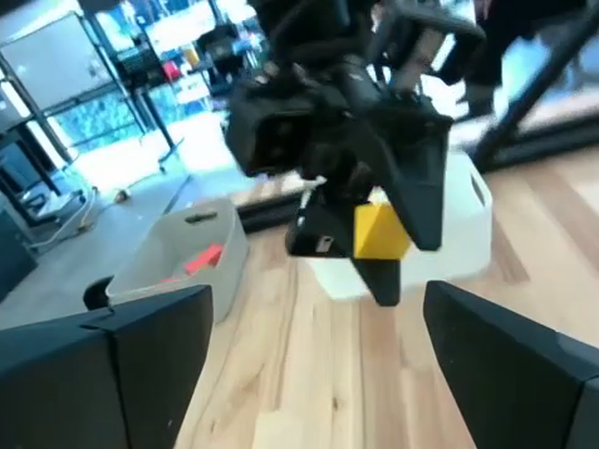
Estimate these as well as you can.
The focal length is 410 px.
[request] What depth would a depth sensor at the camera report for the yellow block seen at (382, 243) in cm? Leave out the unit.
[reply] 23.9
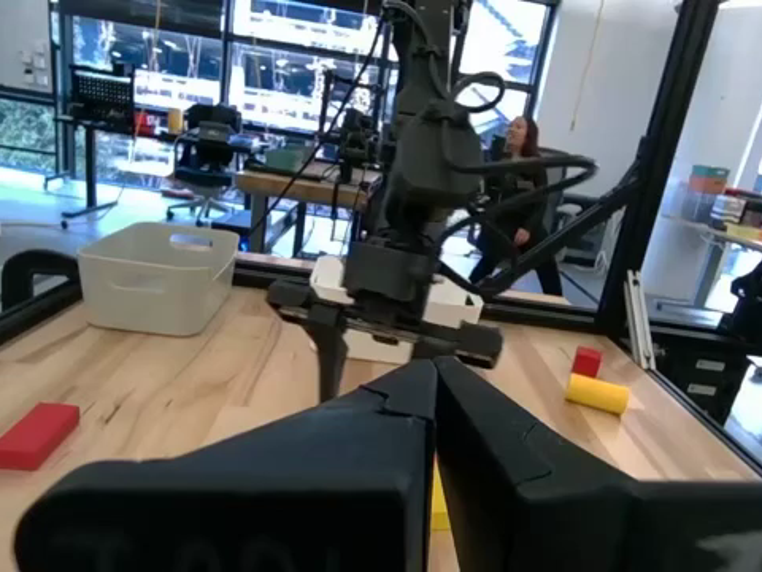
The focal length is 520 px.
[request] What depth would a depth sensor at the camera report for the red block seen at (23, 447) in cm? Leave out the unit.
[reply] 35.0
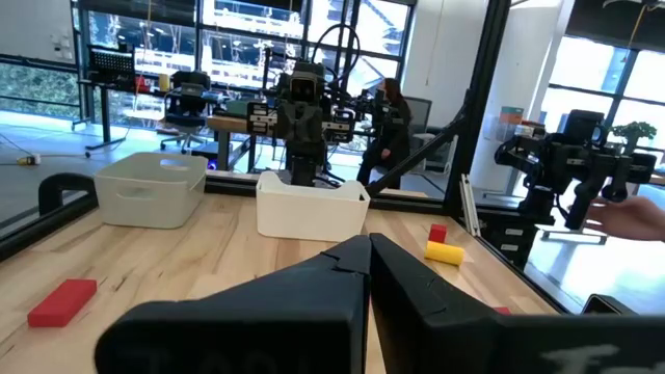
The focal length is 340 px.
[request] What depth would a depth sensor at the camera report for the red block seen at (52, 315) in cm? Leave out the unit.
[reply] 32.5
